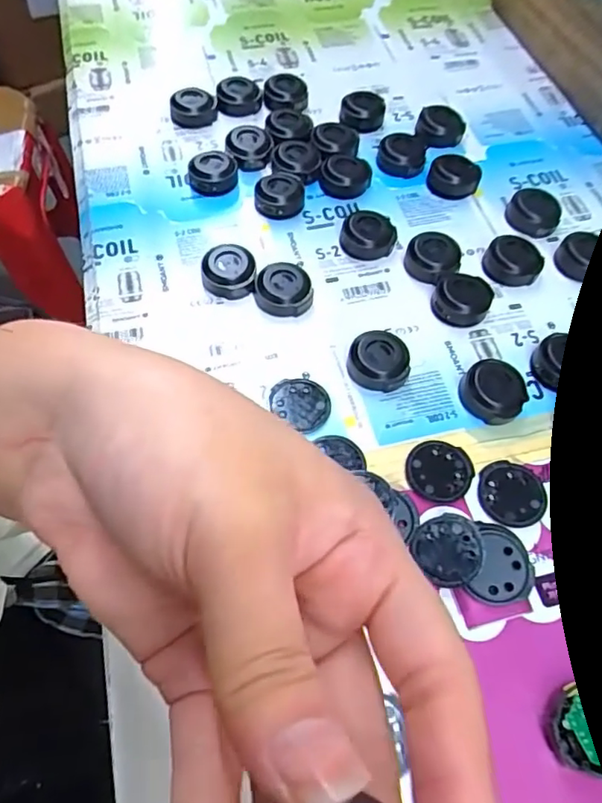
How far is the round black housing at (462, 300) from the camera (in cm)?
30.2
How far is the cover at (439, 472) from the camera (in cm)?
25.6
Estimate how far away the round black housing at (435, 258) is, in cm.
31.3
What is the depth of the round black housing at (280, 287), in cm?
30.1
